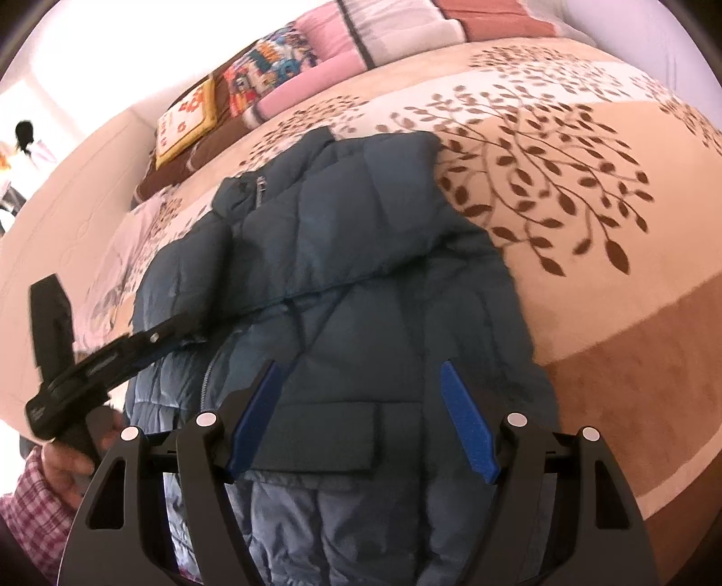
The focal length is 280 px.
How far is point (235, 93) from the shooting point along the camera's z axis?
29.82 inches

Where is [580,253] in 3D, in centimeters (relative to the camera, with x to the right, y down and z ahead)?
(18.7, -3.6, 17.9)

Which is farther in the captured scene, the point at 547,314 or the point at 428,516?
the point at 547,314

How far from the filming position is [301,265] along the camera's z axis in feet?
0.835

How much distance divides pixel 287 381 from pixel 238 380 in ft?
0.171

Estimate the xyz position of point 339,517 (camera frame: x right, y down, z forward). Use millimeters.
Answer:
(-13, 140, 135)

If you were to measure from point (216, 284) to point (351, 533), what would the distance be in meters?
0.270

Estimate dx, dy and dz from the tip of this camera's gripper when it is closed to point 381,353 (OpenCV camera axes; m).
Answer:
(0.014, 0.000, 0.047)

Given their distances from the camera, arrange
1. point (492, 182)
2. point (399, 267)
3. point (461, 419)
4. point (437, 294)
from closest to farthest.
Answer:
point (461, 419) → point (437, 294) → point (399, 267) → point (492, 182)

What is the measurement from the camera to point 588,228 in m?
0.183

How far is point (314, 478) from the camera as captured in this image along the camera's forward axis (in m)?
0.140

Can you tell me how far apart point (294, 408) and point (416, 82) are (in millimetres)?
628

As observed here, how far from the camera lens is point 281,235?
0.290 meters

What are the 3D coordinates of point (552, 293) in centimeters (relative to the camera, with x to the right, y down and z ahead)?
(14.9, -0.2, 17.8)

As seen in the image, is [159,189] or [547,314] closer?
[547,314]

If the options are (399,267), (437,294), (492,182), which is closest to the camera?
(437,294)

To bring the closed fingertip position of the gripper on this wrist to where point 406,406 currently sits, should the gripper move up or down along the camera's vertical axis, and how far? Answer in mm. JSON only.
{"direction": "down", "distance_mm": 27}

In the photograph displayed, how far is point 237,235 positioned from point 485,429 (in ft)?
1.171

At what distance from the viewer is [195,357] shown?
25.8 centimetres

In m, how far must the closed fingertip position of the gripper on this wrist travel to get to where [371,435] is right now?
0.042

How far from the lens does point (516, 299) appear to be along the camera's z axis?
0.531 feet

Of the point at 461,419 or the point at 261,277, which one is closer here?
the point at 461,419

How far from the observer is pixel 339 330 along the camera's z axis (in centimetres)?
20.7

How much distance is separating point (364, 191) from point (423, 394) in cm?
19.6

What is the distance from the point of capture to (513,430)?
6.4cm

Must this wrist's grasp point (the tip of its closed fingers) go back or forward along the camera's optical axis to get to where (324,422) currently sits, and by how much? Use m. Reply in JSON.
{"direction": "forward", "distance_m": 0.026}

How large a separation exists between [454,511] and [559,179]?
12.04 inches
